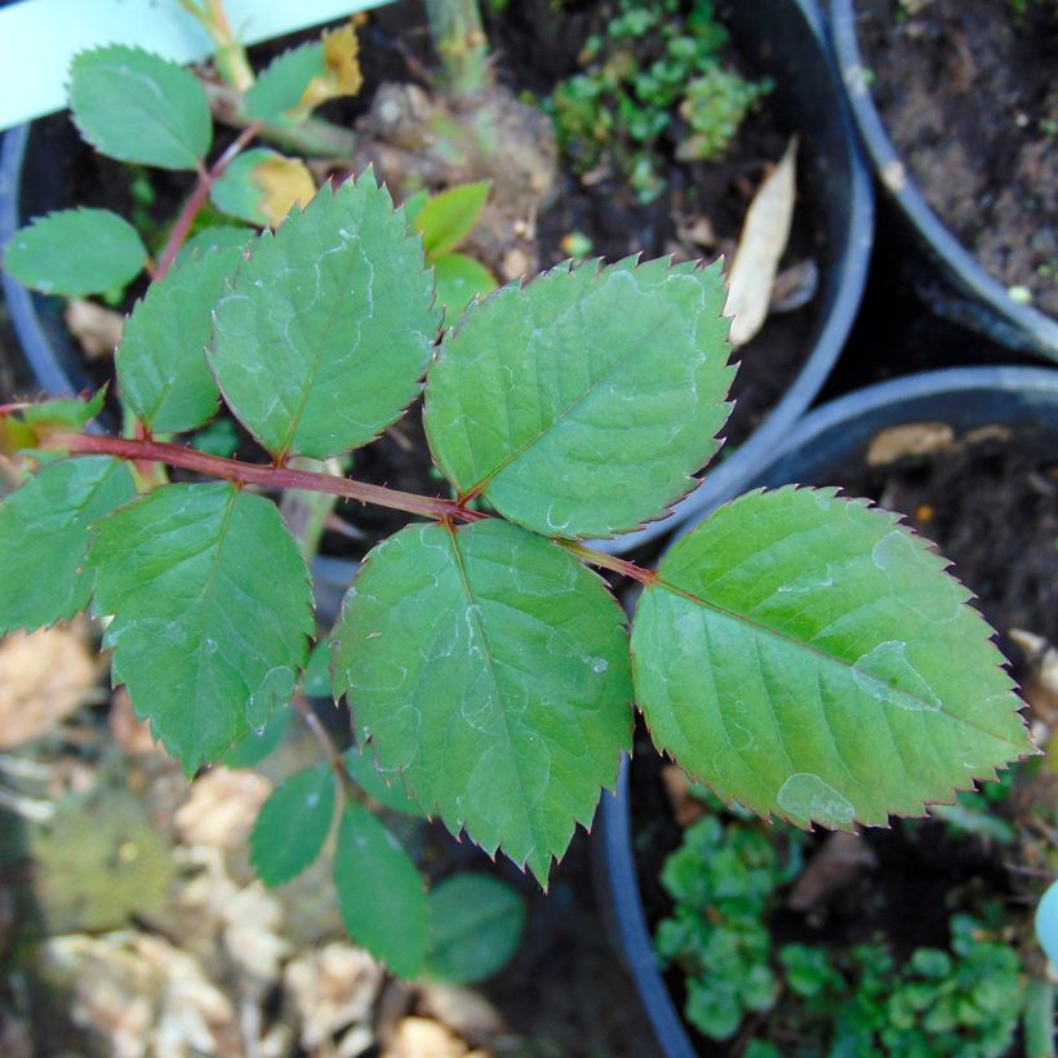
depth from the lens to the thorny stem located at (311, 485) approximately 22.5 cm
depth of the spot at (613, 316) approximately 22.5 cm
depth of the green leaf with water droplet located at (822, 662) approximately 22.1 cm
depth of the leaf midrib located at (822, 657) approximately 22.1 cm
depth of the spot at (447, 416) approximately 22.8 cm
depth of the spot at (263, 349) approximately 23.1 cm
